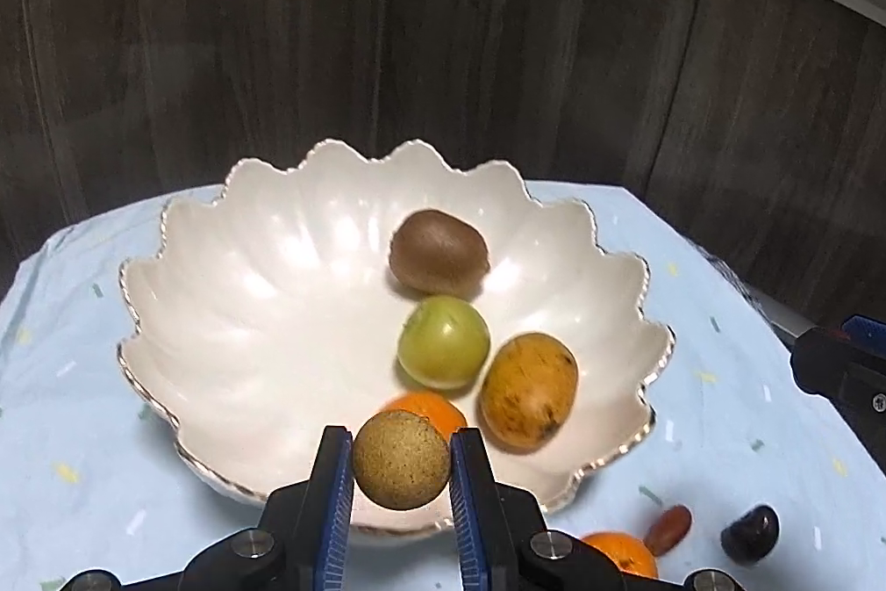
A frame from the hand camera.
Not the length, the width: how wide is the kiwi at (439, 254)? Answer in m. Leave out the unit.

0.060

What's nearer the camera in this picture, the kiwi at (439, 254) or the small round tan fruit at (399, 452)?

small round tan fruit

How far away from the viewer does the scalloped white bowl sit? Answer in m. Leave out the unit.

0.323

